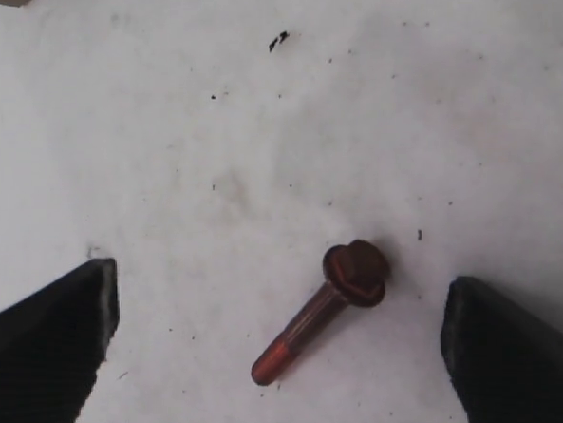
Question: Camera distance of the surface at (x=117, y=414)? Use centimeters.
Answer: roughly 9.1 centimeters

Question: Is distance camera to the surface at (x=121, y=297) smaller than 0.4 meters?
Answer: yes

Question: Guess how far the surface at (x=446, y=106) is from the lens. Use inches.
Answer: roughly 4.7 inches

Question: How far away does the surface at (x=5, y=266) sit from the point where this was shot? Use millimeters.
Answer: roughly 381 millimeters

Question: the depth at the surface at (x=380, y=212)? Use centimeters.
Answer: roughly 13.6 centimeters

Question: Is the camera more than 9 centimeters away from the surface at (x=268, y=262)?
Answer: yes

